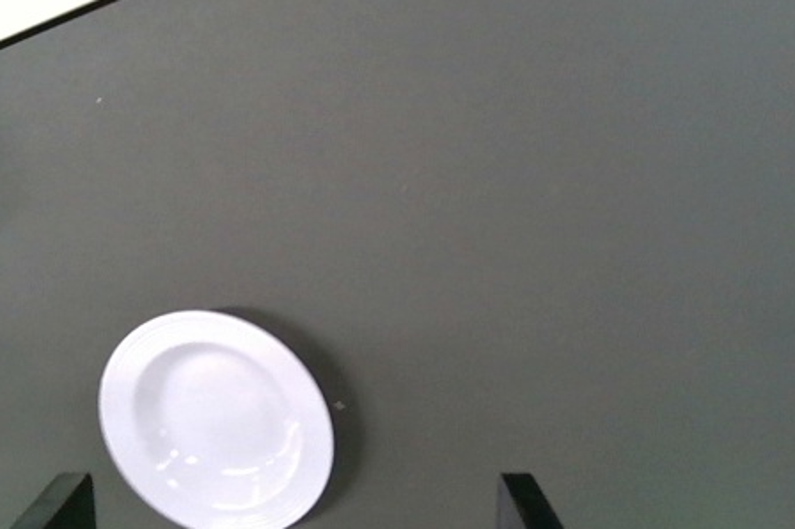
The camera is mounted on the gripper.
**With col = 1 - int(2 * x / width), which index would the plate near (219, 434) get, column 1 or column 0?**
column 1

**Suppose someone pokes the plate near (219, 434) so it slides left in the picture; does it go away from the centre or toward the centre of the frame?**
away from the centre

